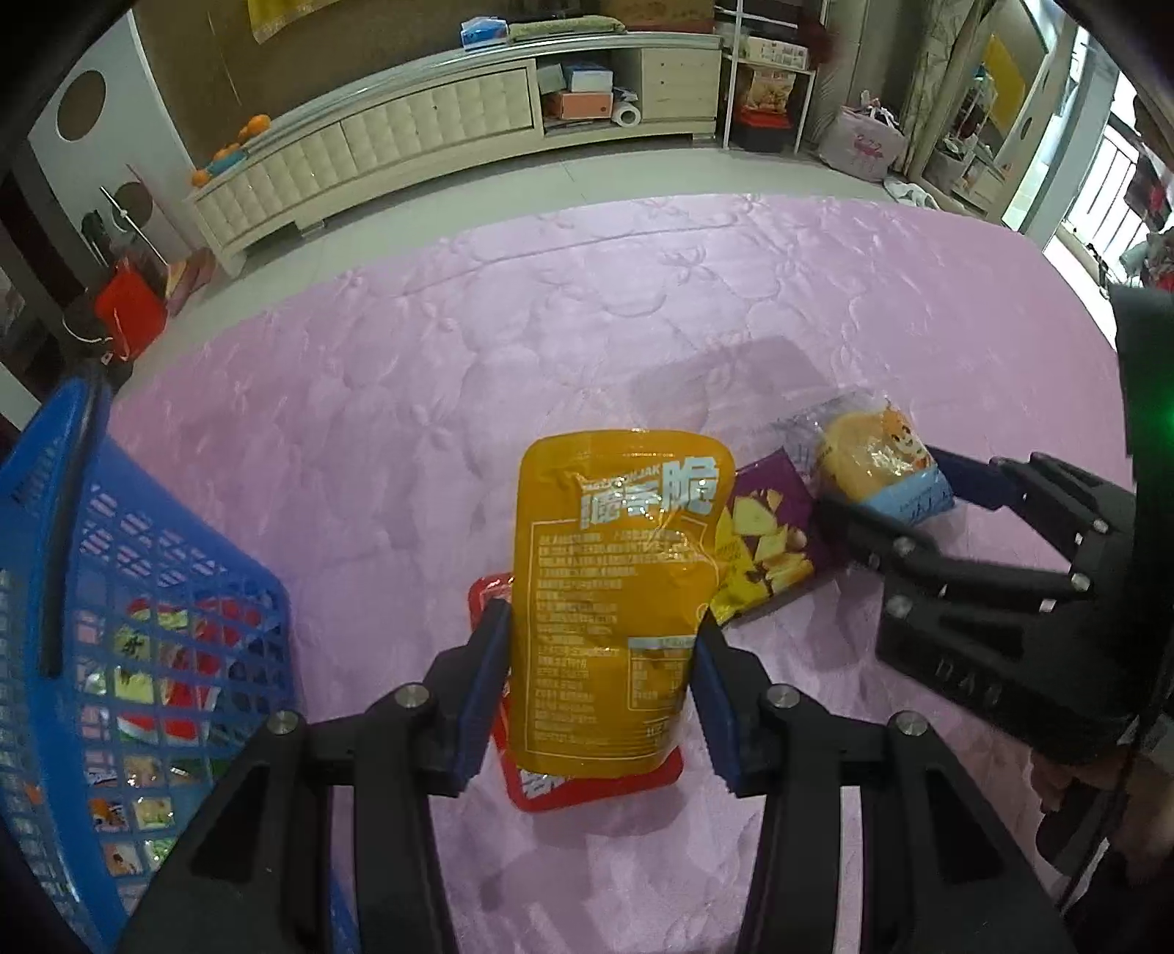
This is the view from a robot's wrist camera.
**Question:** Please work out how wide the yellow snack pouch is.
A) 2.6 inches B) 1.8 inches C) 3.9 inches D) 5.8 inches
**Answer:** B

**Question:** Distance of the yellow snack pouch from the lens?
A) 1.3 inches B) 3.9 inches C) 2.3 inches
**Answer:** B

